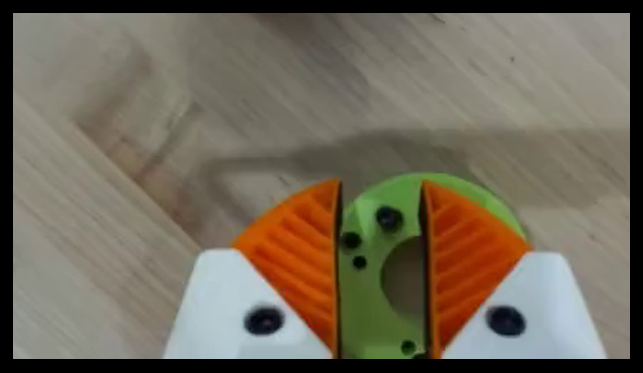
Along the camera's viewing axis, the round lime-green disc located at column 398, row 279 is 208 millimeters out.
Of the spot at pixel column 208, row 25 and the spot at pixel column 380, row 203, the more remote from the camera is the spot at pixel column 208, row 25.
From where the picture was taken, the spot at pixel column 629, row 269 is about 216 millimeters away.
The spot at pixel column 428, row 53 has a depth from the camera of 227 millimeters.
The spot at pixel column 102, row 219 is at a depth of 247 millimeters.
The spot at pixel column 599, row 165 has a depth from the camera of 217 millimeters.
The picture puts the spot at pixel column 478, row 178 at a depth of 224 millimeters.
